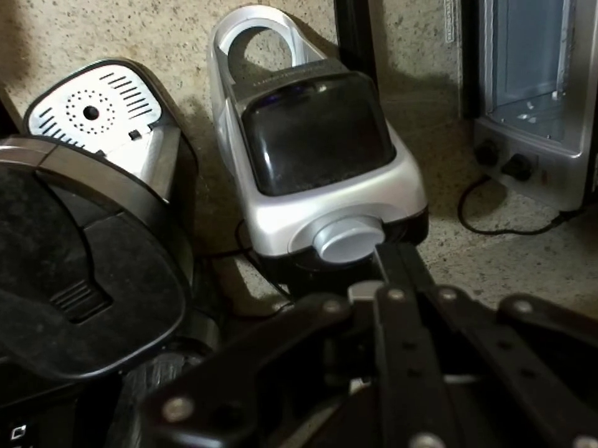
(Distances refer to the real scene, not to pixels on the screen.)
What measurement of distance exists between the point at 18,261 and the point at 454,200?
0.64 metres

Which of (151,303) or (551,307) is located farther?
(151,303)

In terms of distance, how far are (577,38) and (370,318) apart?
49.8 centimetres

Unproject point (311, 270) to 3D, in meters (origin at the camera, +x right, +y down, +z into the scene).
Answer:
(0.007, 0.027, 0.265)

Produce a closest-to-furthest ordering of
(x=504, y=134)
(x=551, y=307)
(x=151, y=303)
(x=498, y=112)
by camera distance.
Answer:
(x=551, y=307) < (x=151, y=303) < (x=504, y=134) < (x=498, y=112)

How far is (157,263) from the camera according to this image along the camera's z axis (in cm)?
35.5

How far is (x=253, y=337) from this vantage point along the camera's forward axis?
107mm

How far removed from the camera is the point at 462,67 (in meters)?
0.64

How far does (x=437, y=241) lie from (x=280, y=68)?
1.339 feet

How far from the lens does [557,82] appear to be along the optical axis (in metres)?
0.64

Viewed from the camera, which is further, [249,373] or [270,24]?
[270,24]

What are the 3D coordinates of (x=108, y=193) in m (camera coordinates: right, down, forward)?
(-0.139, -0.022, 0.337)

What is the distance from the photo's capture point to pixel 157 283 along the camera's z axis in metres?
0.36

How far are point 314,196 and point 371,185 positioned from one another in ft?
0.11

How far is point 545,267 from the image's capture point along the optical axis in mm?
767

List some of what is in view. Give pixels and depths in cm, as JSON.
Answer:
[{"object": "machine", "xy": [319, 133], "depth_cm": 25.3}, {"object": "round dark-topped appliance", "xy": [71, 261], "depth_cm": 34.1}, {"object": "button", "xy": [350, 239], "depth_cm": 24.9}]

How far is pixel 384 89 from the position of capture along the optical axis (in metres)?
0.65

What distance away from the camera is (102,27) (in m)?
0.55
